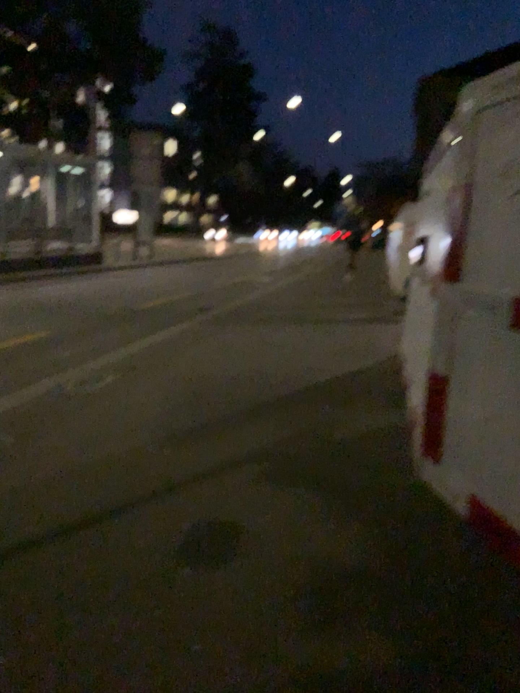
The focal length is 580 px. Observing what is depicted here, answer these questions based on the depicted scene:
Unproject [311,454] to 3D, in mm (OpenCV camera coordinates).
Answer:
(325, 718, 3605)

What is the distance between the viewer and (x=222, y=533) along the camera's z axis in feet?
8.55

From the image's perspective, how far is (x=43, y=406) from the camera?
433 centimetres

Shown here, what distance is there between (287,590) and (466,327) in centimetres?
156

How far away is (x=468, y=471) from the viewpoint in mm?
2900

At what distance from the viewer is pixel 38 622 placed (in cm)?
198

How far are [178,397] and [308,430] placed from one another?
3.87 feet

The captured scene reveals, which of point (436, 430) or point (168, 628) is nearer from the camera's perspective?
point (168, 628)

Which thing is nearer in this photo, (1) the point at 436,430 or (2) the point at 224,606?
(2) the point at 224,606

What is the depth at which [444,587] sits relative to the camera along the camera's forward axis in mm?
2273

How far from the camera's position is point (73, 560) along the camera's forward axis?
2346 millimetres

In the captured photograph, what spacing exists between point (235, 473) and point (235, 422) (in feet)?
2.90

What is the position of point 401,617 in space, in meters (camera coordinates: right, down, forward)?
(0.51, 1.00, 2.09)

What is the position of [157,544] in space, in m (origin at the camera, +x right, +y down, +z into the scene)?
(-0.43, 0.88, 2.49)

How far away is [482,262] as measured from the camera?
2.84 m

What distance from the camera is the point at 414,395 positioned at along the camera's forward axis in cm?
438

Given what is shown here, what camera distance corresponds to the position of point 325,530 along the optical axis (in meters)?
2.69

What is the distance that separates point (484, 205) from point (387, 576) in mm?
1784

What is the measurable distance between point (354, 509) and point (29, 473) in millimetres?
1731

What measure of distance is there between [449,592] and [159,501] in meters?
1.40
